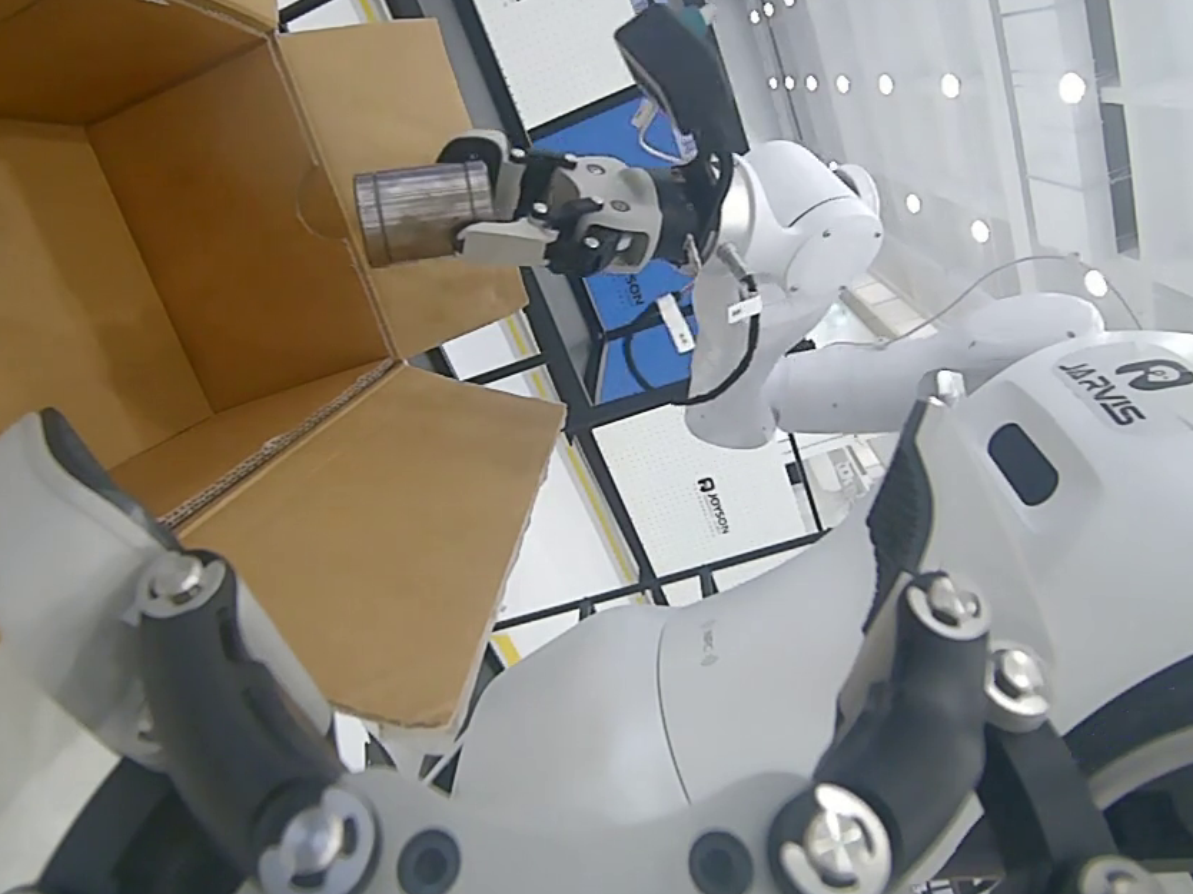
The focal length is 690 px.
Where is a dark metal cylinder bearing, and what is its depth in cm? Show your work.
Pixel: (411, 219)
Opposite edges: (359, 222), (491, 202)
Size in the image = sqrt((491 - 359)^2 + (222 - 202)^2) = 134 px
True size: about 6.9 cm
Distance = focal length * true size / size in the image = 690 * 6.9 / 134 = 35.5 cm
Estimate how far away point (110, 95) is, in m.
0.43
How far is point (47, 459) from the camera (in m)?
0.09
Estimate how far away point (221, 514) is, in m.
0.26
